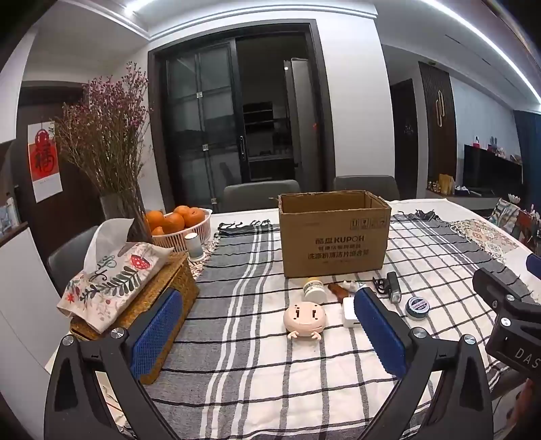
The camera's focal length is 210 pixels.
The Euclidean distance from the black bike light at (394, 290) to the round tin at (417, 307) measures 6 cm.
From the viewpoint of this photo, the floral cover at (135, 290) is 26 cm away.
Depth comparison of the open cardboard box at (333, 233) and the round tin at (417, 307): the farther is the open cardboard box.
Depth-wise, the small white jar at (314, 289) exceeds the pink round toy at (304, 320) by 6 cm.
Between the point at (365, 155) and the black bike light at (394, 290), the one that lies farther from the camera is the point at (365, 155).
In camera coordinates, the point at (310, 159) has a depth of 180 cm.
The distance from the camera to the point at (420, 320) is 27 cm.
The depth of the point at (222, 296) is 41 cm.
